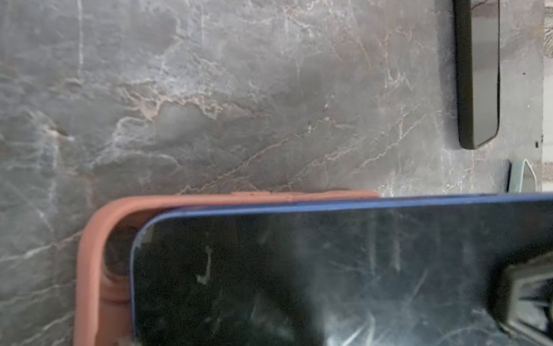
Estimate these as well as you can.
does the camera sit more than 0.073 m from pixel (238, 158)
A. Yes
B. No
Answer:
A.
